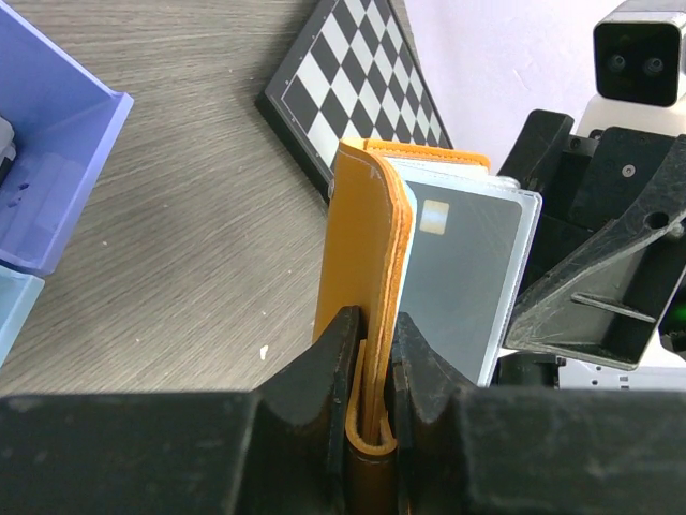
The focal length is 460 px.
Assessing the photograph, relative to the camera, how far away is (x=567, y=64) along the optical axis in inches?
24.64

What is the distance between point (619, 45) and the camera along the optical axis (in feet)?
0.684

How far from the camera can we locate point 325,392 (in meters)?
0.080

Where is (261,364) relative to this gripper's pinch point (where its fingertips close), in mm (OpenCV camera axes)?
(-65, 55, 177)

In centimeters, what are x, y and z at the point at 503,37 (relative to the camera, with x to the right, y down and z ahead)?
(23.1, -31.7, 64.6)

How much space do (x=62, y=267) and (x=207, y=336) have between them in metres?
0.092

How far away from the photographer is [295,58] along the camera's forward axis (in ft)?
1.227

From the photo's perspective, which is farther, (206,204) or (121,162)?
(206,204)

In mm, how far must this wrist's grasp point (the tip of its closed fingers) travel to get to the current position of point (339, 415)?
74

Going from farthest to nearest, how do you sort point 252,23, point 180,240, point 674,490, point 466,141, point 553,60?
point 466,141, point 553,60, point 252,23, point 180,240, point 674,490

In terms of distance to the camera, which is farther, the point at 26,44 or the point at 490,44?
the point at 490,44

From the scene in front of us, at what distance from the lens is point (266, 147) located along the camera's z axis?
36.1 centimetres

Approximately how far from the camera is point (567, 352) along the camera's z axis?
0.600 feet

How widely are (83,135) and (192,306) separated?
13.1 centimetres

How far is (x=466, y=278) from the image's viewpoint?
157 mm

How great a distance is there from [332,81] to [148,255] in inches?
9.55

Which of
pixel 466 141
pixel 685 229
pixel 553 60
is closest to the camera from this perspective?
pixel 685 229

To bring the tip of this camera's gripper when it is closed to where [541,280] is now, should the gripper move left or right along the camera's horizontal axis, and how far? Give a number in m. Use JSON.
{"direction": "right", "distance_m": 0.069}

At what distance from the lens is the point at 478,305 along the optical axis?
159 mm

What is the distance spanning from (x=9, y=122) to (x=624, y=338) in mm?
273

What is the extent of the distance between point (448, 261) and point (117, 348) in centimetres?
17.8

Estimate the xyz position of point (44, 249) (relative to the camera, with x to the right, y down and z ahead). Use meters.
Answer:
(-0.090, -0.002, 0.147)

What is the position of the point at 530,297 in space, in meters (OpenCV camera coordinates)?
(0.070, 0.015, 0.168)

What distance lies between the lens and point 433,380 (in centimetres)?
8.4

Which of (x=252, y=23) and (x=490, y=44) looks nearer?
(x=252, y=23)

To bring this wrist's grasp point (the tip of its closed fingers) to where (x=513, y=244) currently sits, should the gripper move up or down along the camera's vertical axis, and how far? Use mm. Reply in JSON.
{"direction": "up", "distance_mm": 23}
